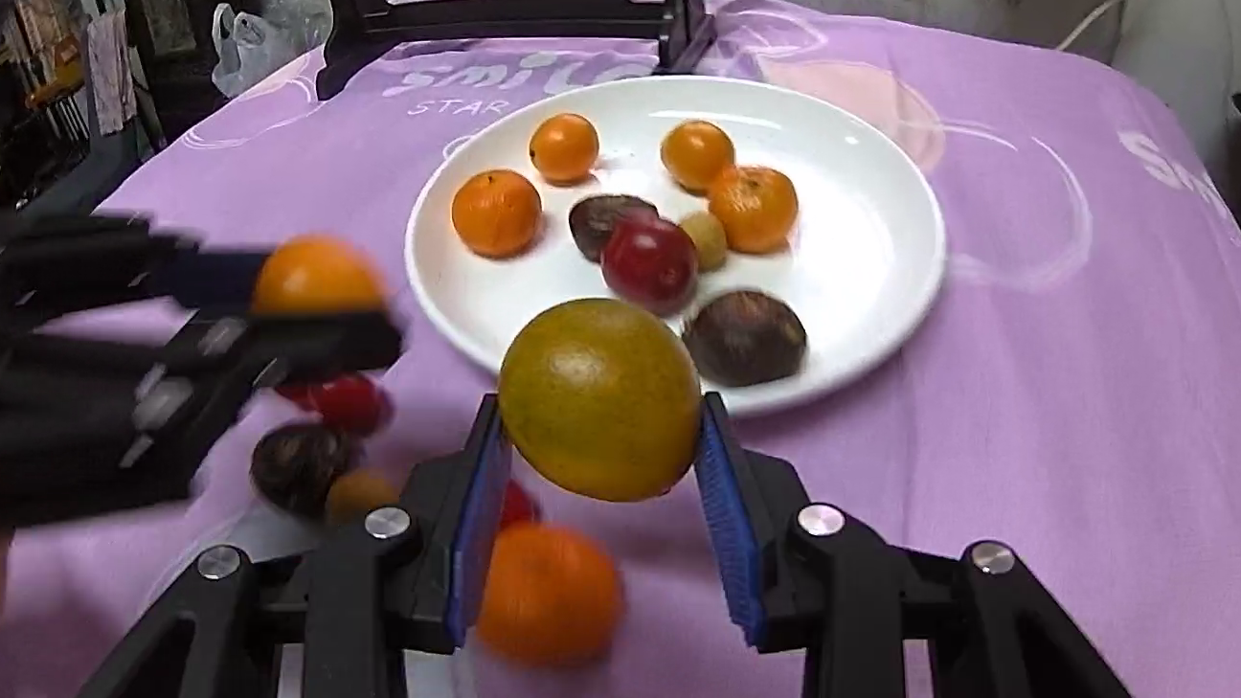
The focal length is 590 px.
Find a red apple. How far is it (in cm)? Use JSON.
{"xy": [648, 256], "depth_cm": 23.2}
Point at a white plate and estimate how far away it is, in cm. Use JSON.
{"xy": [861, 269], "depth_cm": 25.1}
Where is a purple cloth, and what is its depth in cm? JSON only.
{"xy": [1100, 398], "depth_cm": 17.5}
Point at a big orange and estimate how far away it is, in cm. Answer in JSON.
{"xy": [552, 606], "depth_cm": 13.6}
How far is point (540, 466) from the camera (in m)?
0.104
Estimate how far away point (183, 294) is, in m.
0.128
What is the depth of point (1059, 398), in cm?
18.2
